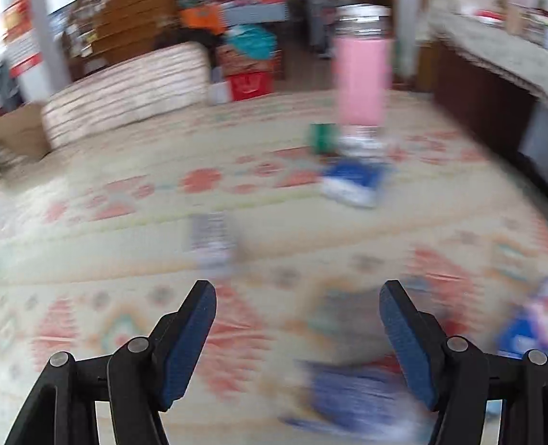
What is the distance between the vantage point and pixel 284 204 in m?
0.316

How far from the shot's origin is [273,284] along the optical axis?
9.77 inches

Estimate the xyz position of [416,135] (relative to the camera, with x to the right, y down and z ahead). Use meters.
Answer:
(0.213, -0.130, 0.392)

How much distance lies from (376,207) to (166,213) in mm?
236

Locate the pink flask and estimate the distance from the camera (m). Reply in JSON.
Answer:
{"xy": [360, 81], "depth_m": 0.342}

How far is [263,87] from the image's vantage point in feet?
7.748

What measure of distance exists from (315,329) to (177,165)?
0.974 ft

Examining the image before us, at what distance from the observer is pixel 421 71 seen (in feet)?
7.140

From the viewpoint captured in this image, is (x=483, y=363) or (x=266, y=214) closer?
(x=483, y=363)

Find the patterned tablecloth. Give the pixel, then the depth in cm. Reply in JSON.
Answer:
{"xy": [252, 196], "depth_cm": 33.2}

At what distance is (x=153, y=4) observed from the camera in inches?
106.89

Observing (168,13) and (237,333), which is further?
(168,13)

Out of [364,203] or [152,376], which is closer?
[152,376]

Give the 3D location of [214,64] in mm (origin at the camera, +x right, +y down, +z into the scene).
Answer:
(-545, -1369, 2280)

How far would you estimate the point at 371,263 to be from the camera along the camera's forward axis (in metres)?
0.250

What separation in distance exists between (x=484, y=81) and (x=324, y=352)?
1390 millimetres

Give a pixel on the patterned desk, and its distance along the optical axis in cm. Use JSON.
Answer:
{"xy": [109, 196], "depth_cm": 36.9}

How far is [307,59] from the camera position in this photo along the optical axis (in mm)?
3168

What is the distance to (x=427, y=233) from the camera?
0.264m

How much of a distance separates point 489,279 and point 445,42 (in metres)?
1.469
